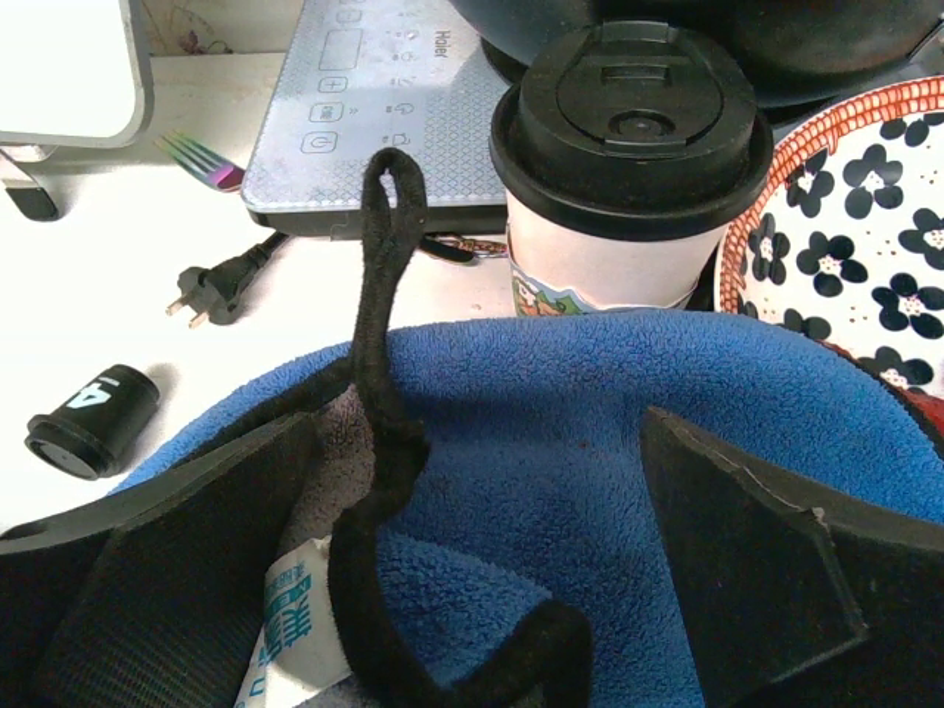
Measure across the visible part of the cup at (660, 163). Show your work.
Real size ≈ 8.2 cm
Edge pixels: (499, 175), (771, 155)
Apparent size = √((771 − 499)² + (175 − 155)²) = 273 px
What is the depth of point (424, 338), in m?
0.162
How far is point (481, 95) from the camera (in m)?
0.302
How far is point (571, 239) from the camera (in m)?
0.174
